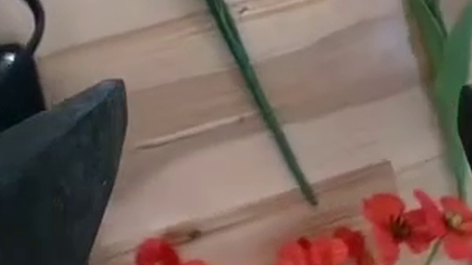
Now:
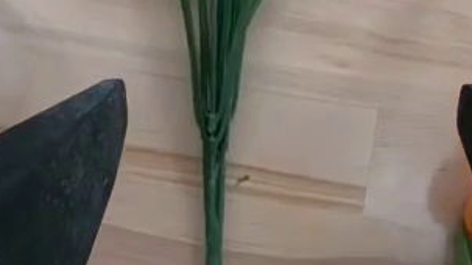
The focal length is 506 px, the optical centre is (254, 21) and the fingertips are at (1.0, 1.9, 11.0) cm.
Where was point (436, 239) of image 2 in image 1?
out of view
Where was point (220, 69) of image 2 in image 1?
out of view
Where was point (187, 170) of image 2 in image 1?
[201, 22]
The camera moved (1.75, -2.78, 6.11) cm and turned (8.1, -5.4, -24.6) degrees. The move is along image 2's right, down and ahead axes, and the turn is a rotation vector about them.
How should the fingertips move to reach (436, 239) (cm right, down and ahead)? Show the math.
In image 1: out of view, so can't triangulate
Depth ≈ 20.0 cm
Right of the camera = (x − centre x) × depth / focal length = (436 − 254) × 20.0 / 506 = 7.2 cm
Down from the camera = (y − centre y) × depth / focal length = (239 − 21) × 20.0 / 506 = 8.6 cm
Offset = (right, down, depth) − fingertips = (7.2, 8.6, 20.0) − (1.0, 1.9, 11.0) = (6.2, 6.7, 9.0) cm
Would closing now pinch that exact spot? no
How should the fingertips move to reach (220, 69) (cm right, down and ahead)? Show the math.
In image 1: out of view, so can't triangulate
Depth ≈ 20.0 cm
Right of the camera = (x − centre x) × depth / focal length = (220 − 254) × 20.0 / 506 = -1.3 cm
Down from the camera = (y − centre y) × depth / focal length = (69 − 21) × 20.0 / 506 = 1.9 cm
Offset = (right, down, depth) − fingertips = (-1.3, 1.9, 20.0) − (1.0, 1.9, 11.0) = (-2.3, 0.0, 9.0) cm
Would closing now pinch that exact spot? no
